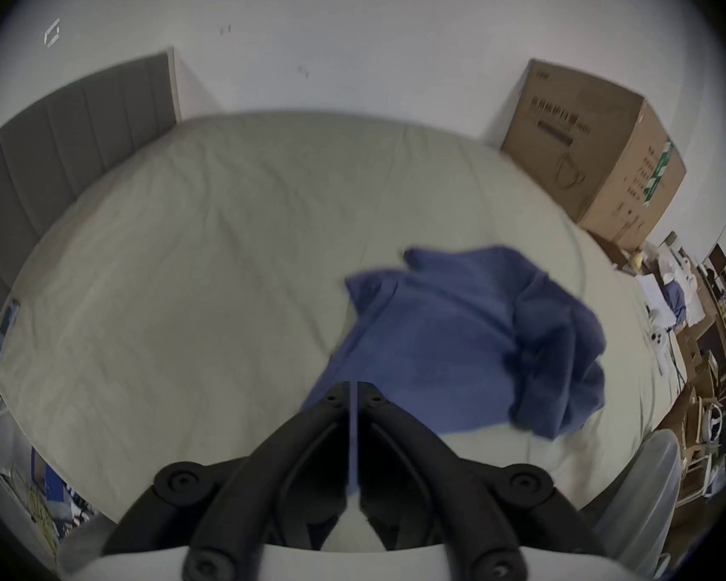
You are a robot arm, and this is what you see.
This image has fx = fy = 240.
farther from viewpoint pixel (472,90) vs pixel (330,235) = pixel (472,90)
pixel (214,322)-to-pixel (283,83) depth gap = 18.9 inches
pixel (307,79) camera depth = 27.3 inches
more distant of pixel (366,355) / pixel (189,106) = pixel (189,106)
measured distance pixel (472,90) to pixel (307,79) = 26.7 inches
